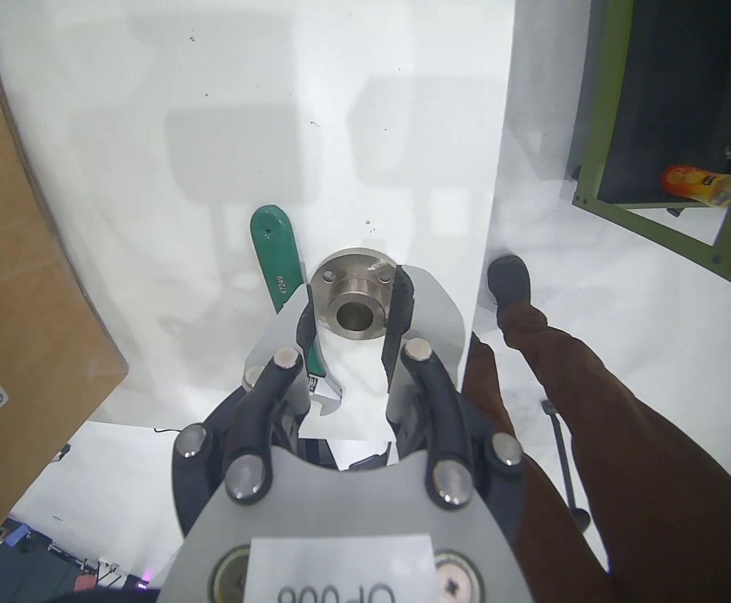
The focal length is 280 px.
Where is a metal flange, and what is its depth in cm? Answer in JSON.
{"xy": [354, 303], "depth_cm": 13.7}
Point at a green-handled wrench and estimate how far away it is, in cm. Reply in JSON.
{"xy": [280, 268], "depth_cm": 14.7}
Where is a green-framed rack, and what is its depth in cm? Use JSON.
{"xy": [605, 143], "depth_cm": 48.9}
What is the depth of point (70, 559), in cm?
299.9
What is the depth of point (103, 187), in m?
0.142
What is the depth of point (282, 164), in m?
0.126
